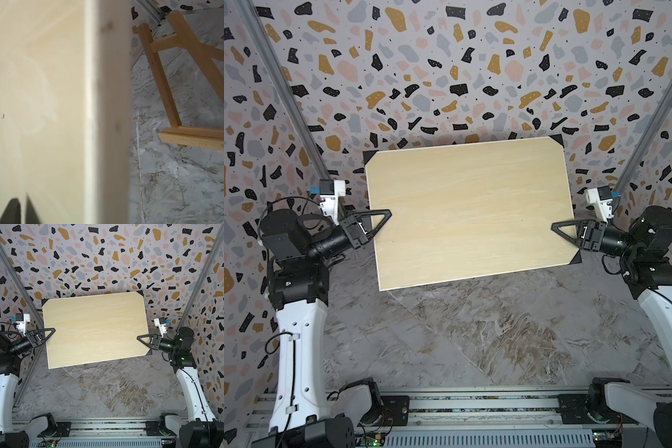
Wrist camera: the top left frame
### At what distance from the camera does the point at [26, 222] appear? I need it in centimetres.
10.6 centimetres

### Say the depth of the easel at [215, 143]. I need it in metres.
0.491 metres

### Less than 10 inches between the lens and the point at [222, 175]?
No

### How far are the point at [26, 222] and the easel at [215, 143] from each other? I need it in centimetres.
43.8 centimetres

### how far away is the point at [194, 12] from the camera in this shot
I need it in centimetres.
80.6 centimetres

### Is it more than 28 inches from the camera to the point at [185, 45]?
No

